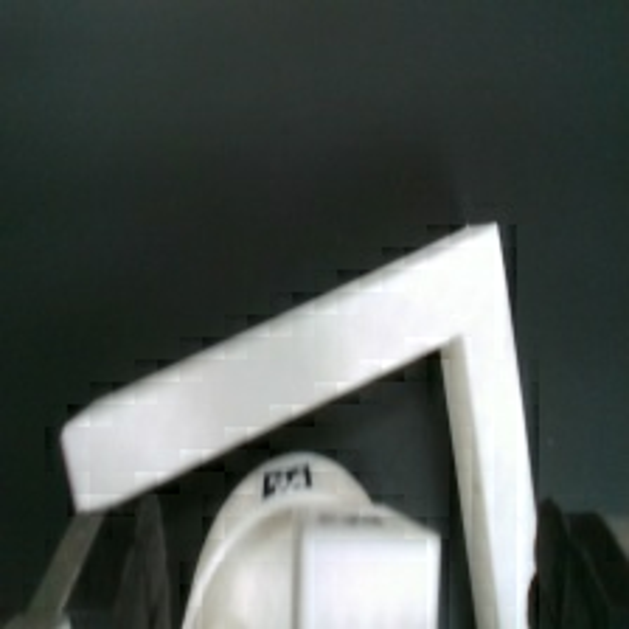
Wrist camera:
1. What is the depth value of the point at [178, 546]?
approx. 20.0 cm
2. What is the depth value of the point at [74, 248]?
approx. 19.1 cm
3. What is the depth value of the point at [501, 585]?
approx. 18.3 cm
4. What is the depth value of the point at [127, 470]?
approx. 16.7 cm
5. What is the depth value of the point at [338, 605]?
approx. 11.4 cm
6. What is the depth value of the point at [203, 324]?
approx. 19.7 cm
